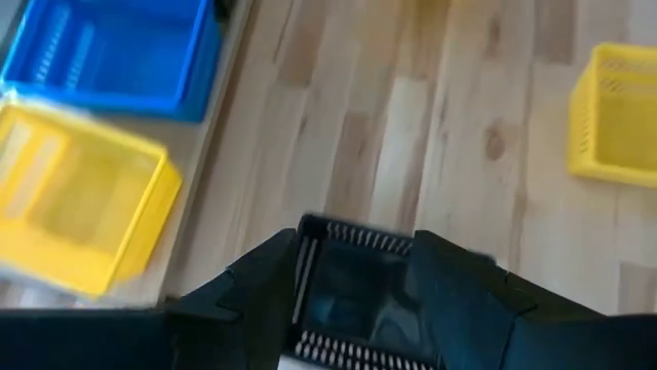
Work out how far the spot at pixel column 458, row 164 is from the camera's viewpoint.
12.9 inches
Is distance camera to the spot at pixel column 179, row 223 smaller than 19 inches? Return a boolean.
True
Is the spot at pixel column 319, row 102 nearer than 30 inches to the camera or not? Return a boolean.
True
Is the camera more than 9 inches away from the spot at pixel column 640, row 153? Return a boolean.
True
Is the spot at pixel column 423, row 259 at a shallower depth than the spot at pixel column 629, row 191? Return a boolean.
True
